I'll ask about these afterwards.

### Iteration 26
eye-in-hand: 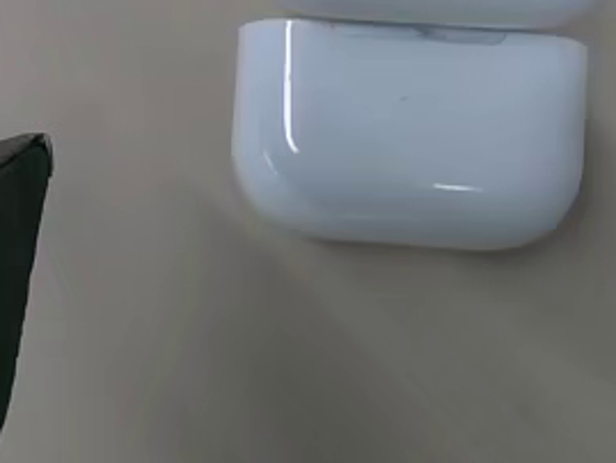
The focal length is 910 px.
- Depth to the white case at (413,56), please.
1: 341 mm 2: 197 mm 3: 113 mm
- 3

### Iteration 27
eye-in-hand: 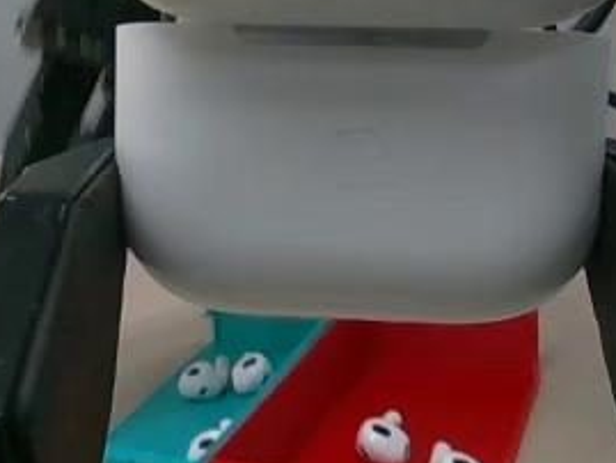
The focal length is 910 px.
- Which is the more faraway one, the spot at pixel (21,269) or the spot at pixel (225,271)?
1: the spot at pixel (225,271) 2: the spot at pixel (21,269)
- 1
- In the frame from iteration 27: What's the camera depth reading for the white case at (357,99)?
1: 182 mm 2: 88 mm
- 2
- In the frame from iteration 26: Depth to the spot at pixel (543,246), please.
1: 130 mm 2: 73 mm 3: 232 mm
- 1

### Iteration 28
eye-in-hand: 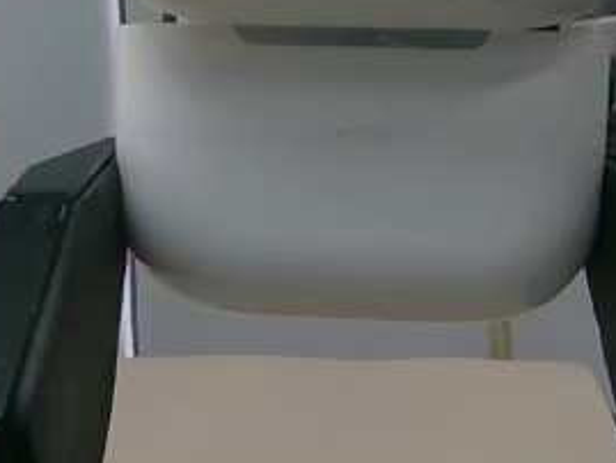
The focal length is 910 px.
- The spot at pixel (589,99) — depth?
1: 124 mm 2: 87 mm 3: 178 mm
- 2
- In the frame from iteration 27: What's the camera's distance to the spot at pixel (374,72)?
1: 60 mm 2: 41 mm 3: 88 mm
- 3
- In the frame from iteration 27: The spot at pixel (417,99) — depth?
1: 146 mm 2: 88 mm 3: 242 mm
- 2
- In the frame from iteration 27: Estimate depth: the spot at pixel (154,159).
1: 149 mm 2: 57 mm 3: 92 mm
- 3
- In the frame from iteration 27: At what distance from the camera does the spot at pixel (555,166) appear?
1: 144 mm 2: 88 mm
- 2
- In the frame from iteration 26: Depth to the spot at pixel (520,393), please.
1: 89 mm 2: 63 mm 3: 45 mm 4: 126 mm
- 4
